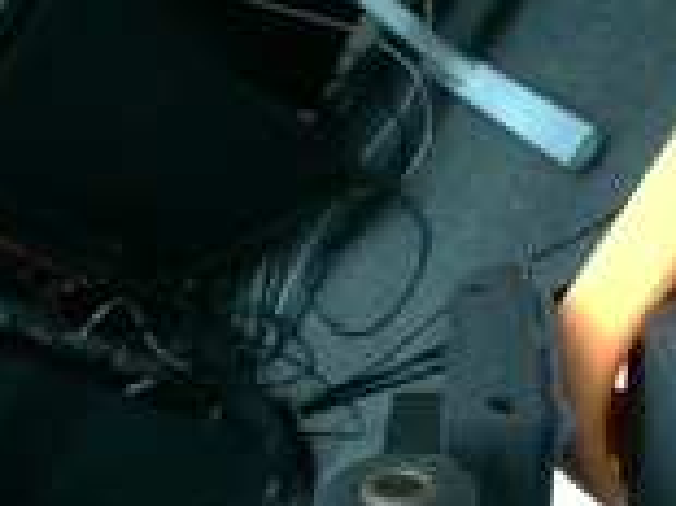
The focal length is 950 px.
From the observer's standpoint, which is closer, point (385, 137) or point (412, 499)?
point (412, 499)

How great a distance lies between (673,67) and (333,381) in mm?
719

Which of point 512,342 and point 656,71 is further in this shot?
point 656,71

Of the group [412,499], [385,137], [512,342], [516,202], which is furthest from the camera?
[385,137]

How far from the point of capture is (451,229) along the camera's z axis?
1495 mm

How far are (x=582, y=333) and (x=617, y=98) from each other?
129.7 centimetres

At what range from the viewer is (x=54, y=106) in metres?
1.54

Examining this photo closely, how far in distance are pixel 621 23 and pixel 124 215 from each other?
89.0 centimetres

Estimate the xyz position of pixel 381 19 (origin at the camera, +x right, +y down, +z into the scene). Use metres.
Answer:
(0.074, -0.351, 1.491)

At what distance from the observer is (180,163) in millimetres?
1638

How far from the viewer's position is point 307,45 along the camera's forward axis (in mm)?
1767

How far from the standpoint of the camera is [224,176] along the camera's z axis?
5.463 feet

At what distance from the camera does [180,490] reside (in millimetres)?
1382

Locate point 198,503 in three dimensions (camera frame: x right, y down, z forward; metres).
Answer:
(-0.196, 0.363, 1.397)

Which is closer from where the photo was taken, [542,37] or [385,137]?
[542,37]

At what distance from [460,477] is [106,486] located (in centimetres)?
132.0

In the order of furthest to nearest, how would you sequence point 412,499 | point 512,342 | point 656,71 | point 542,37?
1. point 542,37
2. point 656,71
3. point 512,342
4. point 412,499

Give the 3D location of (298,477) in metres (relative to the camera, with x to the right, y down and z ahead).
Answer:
(-0.056, 0.345, 1.462)

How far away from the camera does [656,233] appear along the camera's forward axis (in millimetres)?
102

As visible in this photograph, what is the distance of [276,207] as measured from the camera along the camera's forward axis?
1728 mm

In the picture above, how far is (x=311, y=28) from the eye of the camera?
1.75 metres

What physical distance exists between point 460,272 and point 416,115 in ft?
1.31

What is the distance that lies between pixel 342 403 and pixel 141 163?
0.51 m
